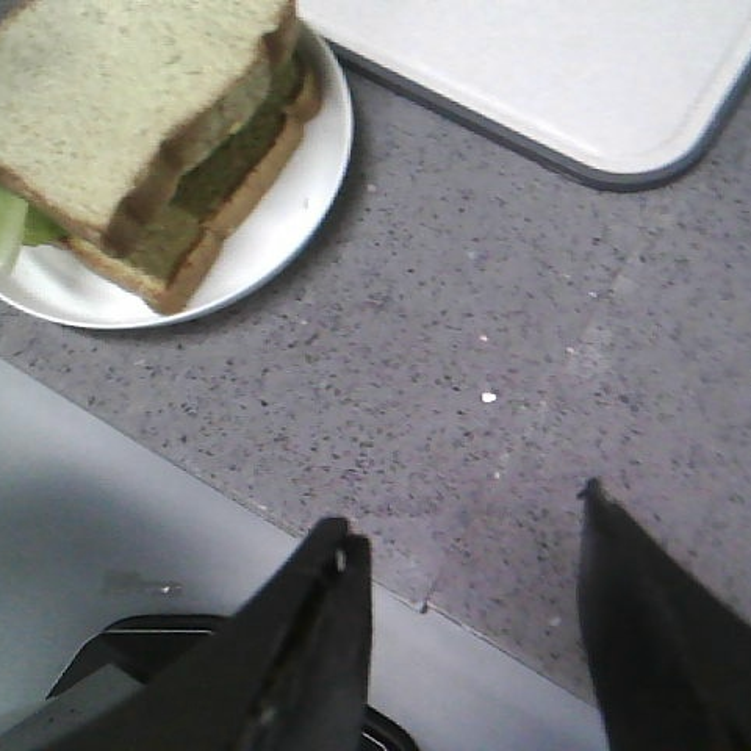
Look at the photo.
jaw tips to the bread located at (129, 100) forward along the gripper's pointing direction (centimetres): 21.0
the bread located at (129, 100) left or right of hand: left
Image up/down needed from the tool axis for the bread located at (129, 100): up
